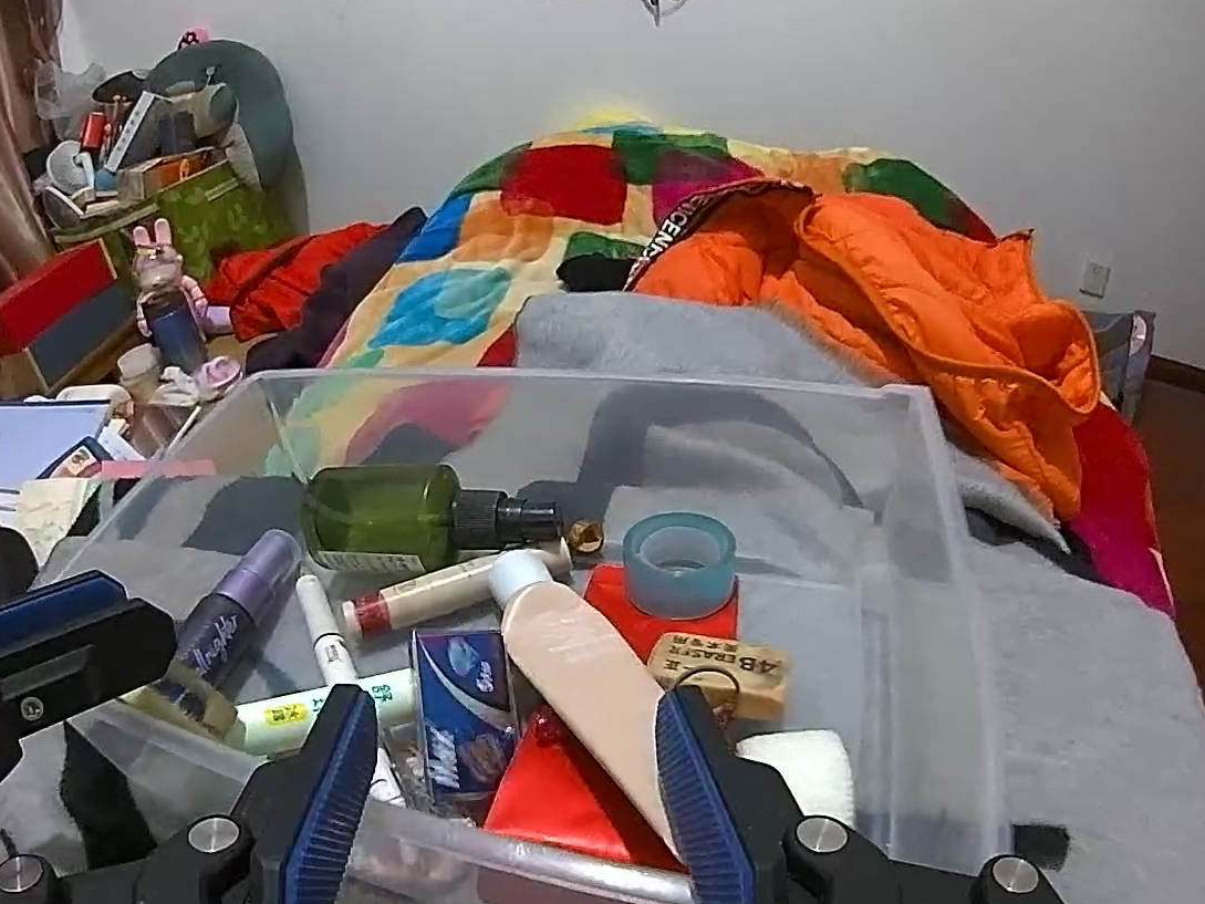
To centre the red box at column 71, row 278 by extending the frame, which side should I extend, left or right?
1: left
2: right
1
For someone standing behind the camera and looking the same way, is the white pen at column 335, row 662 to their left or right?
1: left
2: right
1
